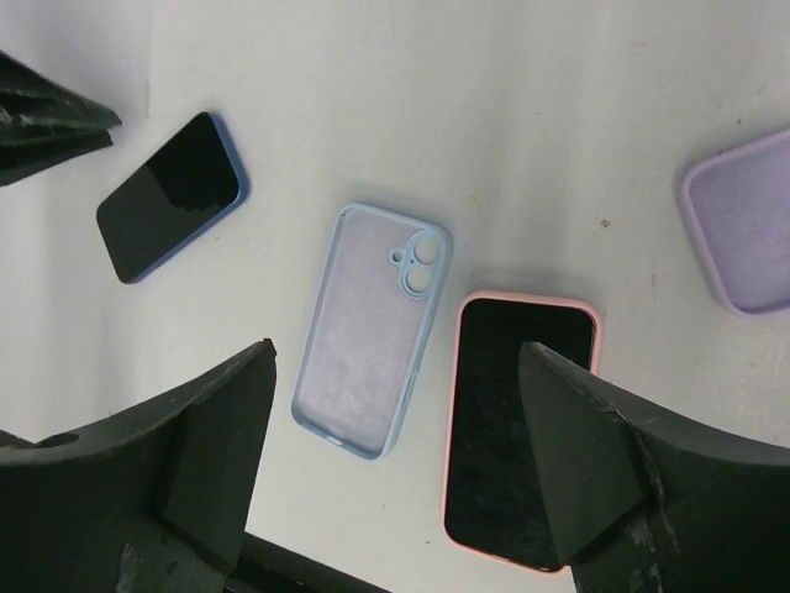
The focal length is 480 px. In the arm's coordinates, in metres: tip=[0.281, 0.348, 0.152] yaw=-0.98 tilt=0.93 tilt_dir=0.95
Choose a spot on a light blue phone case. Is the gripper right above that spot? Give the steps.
Light blue phone case: at (377, 302)
Spot straight below the gripper: (498, 323)
Error right in the picture ≈ -0.079 m
Error up in the picture ≈ 0.010 m
Picture right, in the arm's axes = (cos(yaw), sin(yaw)) = (cos(-0.98), sin(-0.98)) = (0.557, -0.830)
Picture up, in the arm's axes = (-sin(yaw), cos(yaw)) = (0.830, 0.557)
Move = error right × picture right + error up × picture up = -0.079 × (0.557, -0.830) + 0.010 × (0.830, 0.557) = (-0.036, 0.071) m
Goal = tip + move = (0.281, 0.348) + (-0.036, 0.071) = (0.245, 0.419) m
Length of the move = √((-0.036)² + 0.071²) = 0.080 m
Lined up (within 0.02 m)? 0.080 ≥ 0.02, so no
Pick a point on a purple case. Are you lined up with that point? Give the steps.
Purple case: at (733, 194)
Spot straight below the gripper: (498, 323)
Error right in the picture ≈ 0.108 m
Error up in the picture ≈ 0.062 m
Picture right, in the arm's axes = (cos(yaw), sin(yaw)) = (cos(-0.98), sin(-0.98)) = (0.557, -0.830)
Picture up, in the arm's axes = (-sin(yaw), cos(yaw)) = (0.830, 0.557)
Move = error right × picture right + error up × picture up = 0.108 × (0.557, -0.830) + 0.062 × (0.830, 0.557) = (0.112, -0.055) m
Goal = tip + move = (0.281, 0.348) + (0.112, -0.055) = (0.393, 0.293) m
Length of the move = √(0.112² + (-0.055)²) = 0.125 m
Lined up (within 0.02 m)? 0.125 ≥ 0.02, so no
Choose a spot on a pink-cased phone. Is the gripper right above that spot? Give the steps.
Pink-cased phone: at (514, 297)
Spot straight below the gripper: (498, 323)
Error right in the picture ≈ 0.008 m
Error up in the picture ≈ 0.014 m
Picture right, in the arm's axes = (cos(yaw), sin(yaw)) = (cos(-0.98), sin(-0.98)) = (0.557, -0.830)
Picture up, in the arm's axes = (-sin(yaw), cos(yaw)) = (0.830, 0.557)
Move = error right × picture right + error up × picture up = 0.008 × (0.557, -0.830) + 0.014 × (0.830, 0.557) = (0.016, 0.001) m
Goal = tip + move = (0.281, 0.348) + (0.016, 0.001) = (0.297, 0.349) m
Length of the move = √(0.016² + 0.001²) = 0.016 m
Lined up (within 0.02 m)? 0.016 < 0.02, so yes
